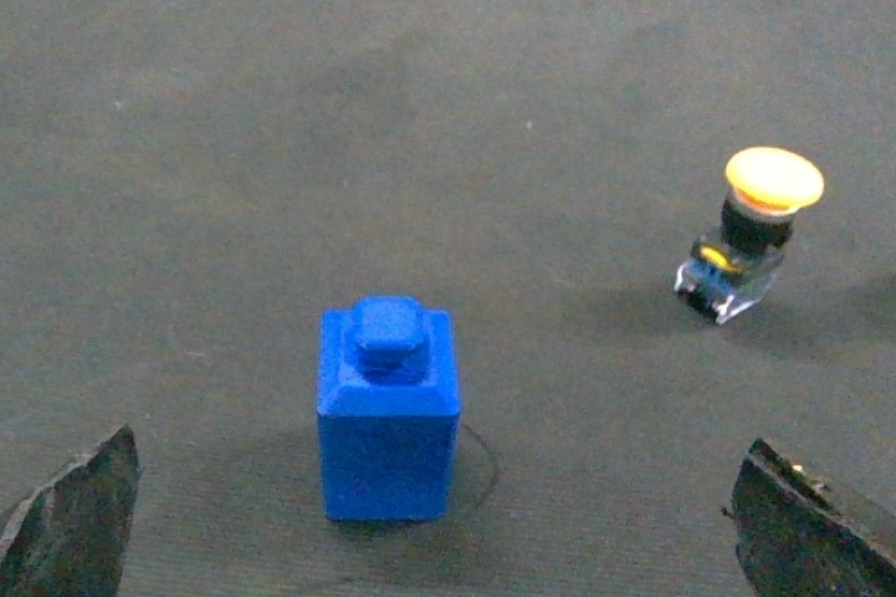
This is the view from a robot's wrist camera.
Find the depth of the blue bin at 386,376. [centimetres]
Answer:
23.0cm
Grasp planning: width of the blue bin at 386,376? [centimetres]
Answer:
4.4cm
